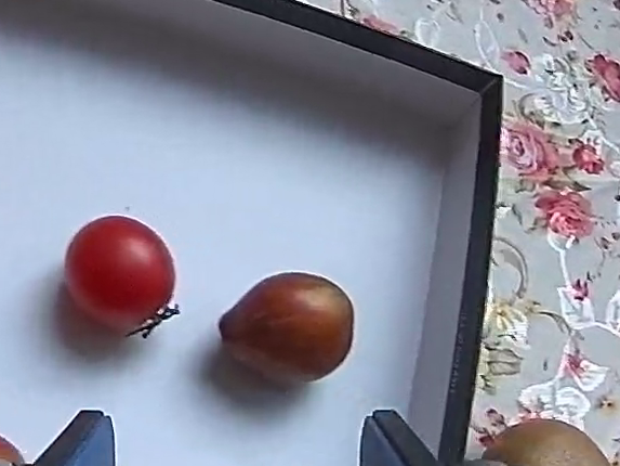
Which side of the tomato at column 120, row 268 would I tap, right or left as seen in the image, to move it farther from the brown-red fruit at column 289, row 325? Format: JSON -> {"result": "right"}
If the image centre were the origin and the x-axis pointed right, would the black box at column 478, row 228's x value be negative or positive? Format: JSON -> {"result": "positive"}
